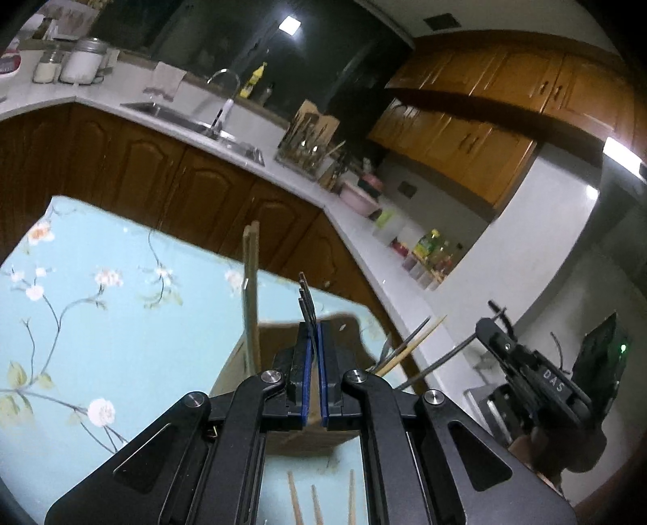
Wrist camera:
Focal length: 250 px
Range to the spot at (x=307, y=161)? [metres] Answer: 1.425 m
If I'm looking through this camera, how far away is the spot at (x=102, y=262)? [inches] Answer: 10.7 in
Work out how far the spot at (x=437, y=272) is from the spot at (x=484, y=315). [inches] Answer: 14.4 in
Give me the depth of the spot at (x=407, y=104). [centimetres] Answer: 133.9 cm
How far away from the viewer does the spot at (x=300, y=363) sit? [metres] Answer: 0.085 m
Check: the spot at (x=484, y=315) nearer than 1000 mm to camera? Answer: Yes
